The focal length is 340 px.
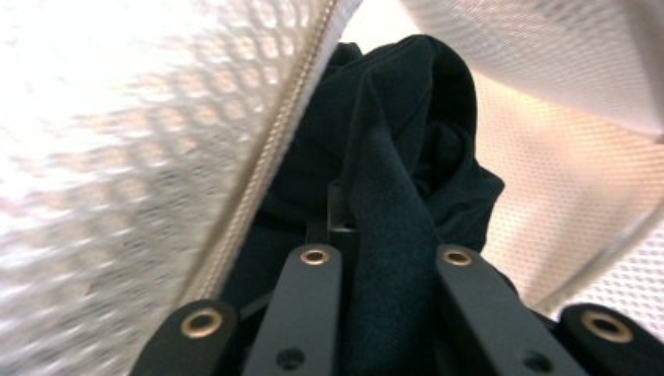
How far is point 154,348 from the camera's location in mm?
52

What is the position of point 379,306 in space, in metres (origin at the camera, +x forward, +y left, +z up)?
(0.068, -0.010, -0.024)

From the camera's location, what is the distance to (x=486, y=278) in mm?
65

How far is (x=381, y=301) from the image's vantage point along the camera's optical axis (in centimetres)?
6.8

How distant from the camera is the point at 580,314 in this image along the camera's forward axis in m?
0.056

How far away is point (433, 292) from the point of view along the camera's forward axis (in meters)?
0.071

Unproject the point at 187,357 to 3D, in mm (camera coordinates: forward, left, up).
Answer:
(50, 21, -25)

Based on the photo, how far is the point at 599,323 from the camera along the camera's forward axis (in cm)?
5.5

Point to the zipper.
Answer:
(274, 148)

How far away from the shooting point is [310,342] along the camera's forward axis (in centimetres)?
5.0

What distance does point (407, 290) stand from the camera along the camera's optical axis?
0.227 feet
